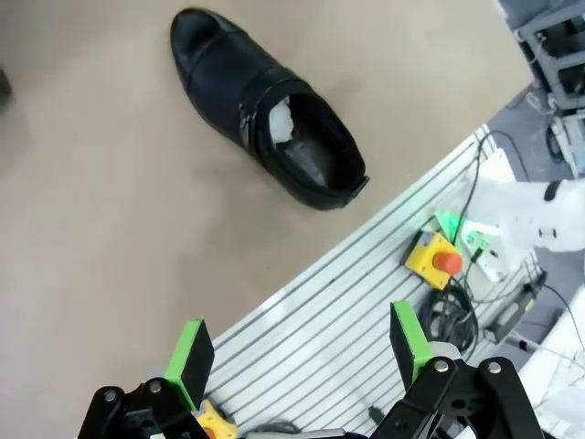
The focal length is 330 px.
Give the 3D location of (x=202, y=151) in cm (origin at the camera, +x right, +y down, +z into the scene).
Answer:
(-9.9, -7.9, 34.3)

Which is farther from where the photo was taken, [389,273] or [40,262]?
[389,273]

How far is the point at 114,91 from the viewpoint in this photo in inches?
12.20

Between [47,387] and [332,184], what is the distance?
17.23 inches

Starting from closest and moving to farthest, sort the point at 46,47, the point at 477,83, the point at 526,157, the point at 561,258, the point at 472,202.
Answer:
the point at 46,47, the point at 477,83, the point at 472,202, the point at 526,157, the point at 561,258

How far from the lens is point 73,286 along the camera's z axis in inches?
12.42

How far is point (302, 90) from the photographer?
10.59 inches

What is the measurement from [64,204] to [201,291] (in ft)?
0.61

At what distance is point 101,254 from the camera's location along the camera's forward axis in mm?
323

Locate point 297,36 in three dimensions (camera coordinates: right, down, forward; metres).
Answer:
(0.004, -0.228, 0.356)

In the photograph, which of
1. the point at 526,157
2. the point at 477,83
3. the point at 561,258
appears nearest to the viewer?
the point at 477,83

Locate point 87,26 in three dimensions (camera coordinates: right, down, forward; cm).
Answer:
(-24.6, -23.6, 28.9)

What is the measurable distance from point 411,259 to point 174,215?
0.39 metres

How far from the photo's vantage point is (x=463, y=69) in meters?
0.42

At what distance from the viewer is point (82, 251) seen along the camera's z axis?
1.038 ft

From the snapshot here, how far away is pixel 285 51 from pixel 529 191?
0.44m

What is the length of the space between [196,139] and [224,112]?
6.2 centimetres

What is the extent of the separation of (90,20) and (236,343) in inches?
20.15

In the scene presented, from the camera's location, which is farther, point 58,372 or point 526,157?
point 526,157

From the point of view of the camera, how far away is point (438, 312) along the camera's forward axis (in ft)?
1.91

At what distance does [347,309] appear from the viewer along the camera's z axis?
0.55 m

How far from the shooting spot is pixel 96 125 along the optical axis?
30.9 cm

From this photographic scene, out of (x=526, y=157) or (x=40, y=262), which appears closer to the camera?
(x=40, y=262)
